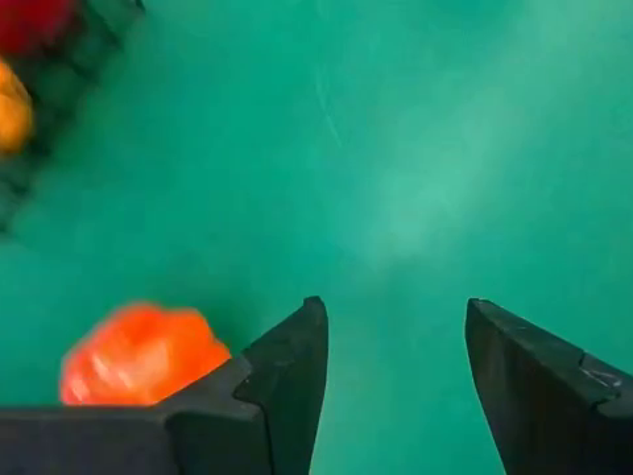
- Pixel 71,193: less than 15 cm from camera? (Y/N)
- N
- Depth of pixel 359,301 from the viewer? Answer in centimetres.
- That's 26.0 cm.
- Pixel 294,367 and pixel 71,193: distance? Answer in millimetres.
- Roughly 239 mm in a straight line.
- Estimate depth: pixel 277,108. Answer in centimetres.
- Somewhere near 26.0 cm.
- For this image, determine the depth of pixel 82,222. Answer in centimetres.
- Depth: 26.2 cm.
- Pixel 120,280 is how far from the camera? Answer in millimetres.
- About 262 mm.
